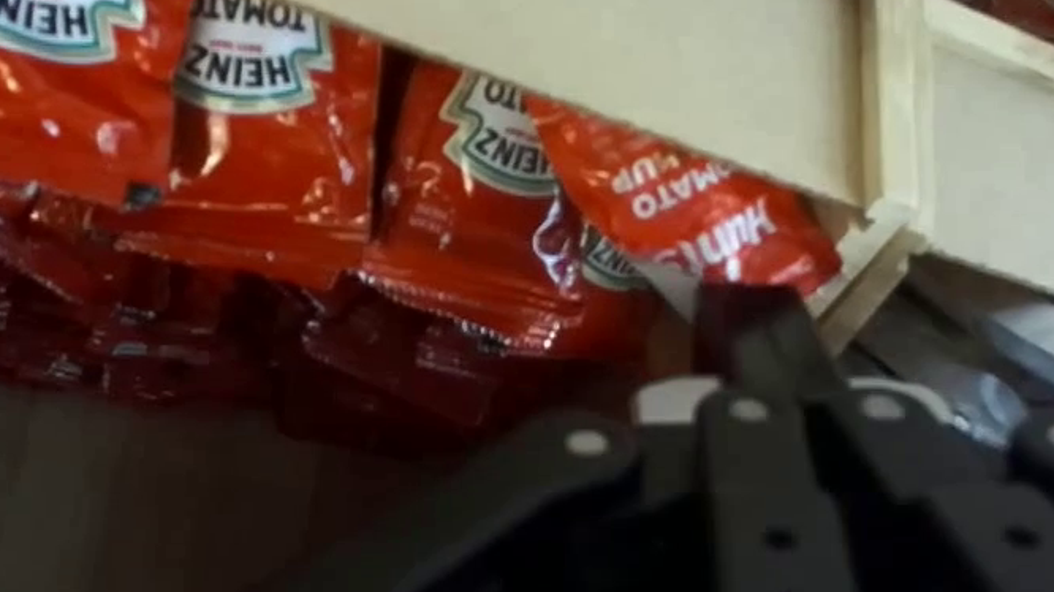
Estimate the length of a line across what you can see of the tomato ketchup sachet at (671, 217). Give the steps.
Physical size ~ 1.7 cm
Edge pixels: (655, 260), (697, 154)
Apparent size = sqrt((697 - 655)**2 + (260 - 154)**2) = 114 px
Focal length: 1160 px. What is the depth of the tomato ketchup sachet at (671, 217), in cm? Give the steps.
Depth = focal length * physical size / apparent size = 1160 * 1.7 / 114 = 17.3 cm
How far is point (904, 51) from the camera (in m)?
0.189
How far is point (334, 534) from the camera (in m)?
0.280
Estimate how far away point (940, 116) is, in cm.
20.1
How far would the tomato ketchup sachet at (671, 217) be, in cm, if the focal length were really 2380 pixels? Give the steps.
Depth = focal length * physical size / apparent size = 2380 * 1.7 / 114 = 35.5 cm
